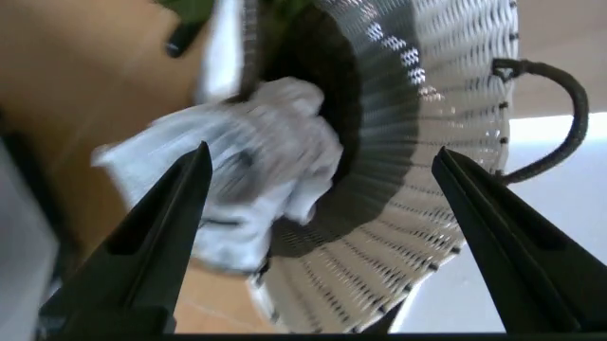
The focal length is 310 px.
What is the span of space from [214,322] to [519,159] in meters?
0.842

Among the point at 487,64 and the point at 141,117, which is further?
the point at 141,117

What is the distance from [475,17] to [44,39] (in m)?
0.677

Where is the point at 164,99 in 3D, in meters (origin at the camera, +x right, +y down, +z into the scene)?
(-0.269, -0.142, 0.602)

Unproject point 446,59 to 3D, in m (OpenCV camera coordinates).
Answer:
(0.205, -0.160, 0.432)

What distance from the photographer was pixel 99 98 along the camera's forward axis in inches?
22.00

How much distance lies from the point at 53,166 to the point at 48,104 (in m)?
0.109

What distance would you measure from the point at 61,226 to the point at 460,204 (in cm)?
66.0

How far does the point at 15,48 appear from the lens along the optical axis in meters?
0.509

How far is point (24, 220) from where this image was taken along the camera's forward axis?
1.626ft

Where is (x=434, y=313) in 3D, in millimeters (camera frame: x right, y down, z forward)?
(327, 346, 749)

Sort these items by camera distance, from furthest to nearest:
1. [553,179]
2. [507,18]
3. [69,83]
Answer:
[553,179]
[69,83]
[507,18]

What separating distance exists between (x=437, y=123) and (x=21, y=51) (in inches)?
27.02

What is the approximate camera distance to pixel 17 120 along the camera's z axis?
0.519 m

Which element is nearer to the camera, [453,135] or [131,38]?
[453,135]

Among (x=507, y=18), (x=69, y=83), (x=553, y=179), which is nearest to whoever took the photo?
(x=507, y=18)

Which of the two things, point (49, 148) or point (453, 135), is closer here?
point (453, 135)

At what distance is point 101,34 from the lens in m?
0.553

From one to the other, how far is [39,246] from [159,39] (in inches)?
16.71

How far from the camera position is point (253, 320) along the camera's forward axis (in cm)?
72.6

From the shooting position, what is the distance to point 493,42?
0.367 meters

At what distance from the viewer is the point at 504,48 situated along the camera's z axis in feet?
1.167

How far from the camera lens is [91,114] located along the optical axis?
0.556 metres
